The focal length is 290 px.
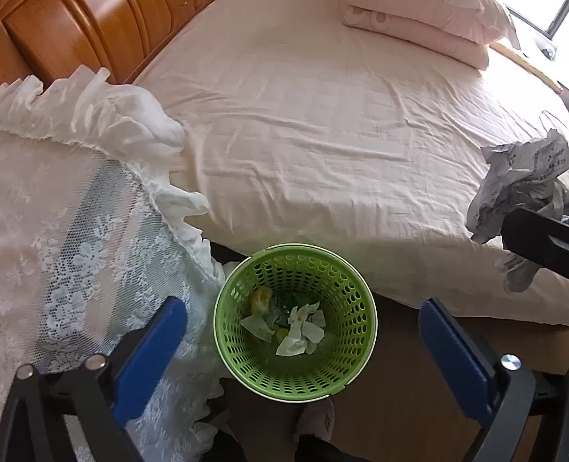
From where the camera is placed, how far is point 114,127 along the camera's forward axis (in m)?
0.228

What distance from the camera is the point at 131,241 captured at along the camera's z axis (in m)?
0.258

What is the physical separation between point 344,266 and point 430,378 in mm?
774

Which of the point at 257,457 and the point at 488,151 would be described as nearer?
the point at 488,151

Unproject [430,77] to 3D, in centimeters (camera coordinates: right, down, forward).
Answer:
(49.2, -52.3, 79.4)

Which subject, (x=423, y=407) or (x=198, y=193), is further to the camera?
(x=423, y=407)

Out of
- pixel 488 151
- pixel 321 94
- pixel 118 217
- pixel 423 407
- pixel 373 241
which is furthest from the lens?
pixel 423 407

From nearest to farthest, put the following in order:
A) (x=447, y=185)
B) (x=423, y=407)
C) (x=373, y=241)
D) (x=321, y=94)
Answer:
(x=373, y=241), (x=447, y=185), (x=321, y=94), (x=423, y=407)

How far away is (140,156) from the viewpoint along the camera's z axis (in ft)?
0.835

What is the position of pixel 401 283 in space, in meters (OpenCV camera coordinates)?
(0.262, 0.120, 0.606)

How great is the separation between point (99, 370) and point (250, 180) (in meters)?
0.532

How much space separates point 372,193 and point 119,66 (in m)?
0.760

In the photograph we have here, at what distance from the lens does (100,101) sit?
23.8 cm

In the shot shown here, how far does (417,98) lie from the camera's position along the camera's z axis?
733mm

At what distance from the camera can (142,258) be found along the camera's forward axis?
0.281 m

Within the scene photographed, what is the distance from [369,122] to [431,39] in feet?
1.972

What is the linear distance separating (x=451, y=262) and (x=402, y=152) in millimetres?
282

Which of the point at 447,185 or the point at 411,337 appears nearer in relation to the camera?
the point at 447,185

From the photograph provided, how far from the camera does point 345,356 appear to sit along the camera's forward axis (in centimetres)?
49.9

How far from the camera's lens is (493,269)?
547 mm

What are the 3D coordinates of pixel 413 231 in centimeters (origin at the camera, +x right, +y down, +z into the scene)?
(25.6, 0.3, 53.7)

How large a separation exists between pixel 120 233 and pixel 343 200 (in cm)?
42.5

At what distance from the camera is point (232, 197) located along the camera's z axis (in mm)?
571
